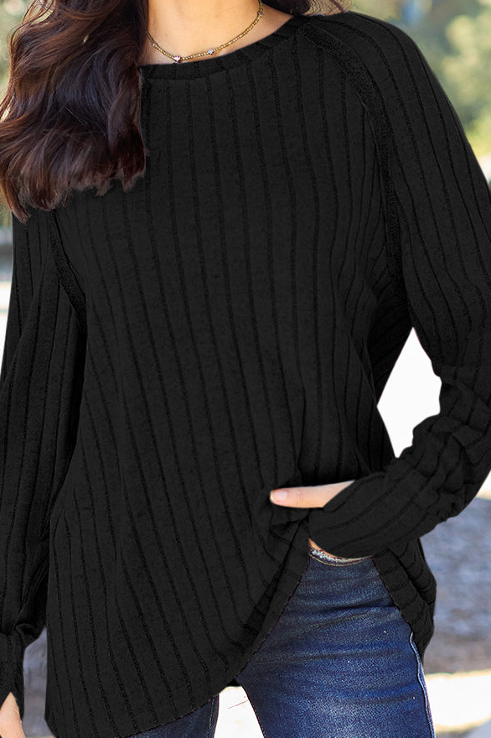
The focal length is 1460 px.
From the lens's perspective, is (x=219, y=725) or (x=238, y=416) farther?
(x=219, y=725)

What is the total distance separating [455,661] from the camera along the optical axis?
4781 mm

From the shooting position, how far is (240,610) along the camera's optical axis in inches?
65.7

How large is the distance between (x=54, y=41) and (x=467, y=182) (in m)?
0.60

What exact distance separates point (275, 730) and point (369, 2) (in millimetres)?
24107

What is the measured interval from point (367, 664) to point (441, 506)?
0.64ft

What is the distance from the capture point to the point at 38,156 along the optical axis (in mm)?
1791

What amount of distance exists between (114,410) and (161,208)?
0.25 metres

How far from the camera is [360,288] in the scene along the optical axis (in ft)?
5.60

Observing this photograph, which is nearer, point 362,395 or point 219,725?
point 362,395

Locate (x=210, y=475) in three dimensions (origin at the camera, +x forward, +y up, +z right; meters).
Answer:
(1.69, -0.12, -0.04)

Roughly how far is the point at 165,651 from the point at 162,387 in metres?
0.31

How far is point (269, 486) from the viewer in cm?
167

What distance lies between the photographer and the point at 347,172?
66.8 inches

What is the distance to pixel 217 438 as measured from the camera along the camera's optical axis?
5.54ft

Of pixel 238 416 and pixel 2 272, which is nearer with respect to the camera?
pixel 238 416

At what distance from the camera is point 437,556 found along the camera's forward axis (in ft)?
19.9

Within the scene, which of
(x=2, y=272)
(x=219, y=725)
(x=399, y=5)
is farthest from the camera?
(x=399, y=5)

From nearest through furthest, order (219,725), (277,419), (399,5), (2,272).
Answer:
(277,419) < (219,725) < (2,272) < (399,5)

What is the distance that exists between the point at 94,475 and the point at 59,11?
2.10 ft

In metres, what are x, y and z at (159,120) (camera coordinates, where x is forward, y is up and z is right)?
(1.78, 0.31, -0.11)

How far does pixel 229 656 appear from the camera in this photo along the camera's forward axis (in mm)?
1692

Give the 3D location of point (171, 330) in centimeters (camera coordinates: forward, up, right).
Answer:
(171, 4, -9)
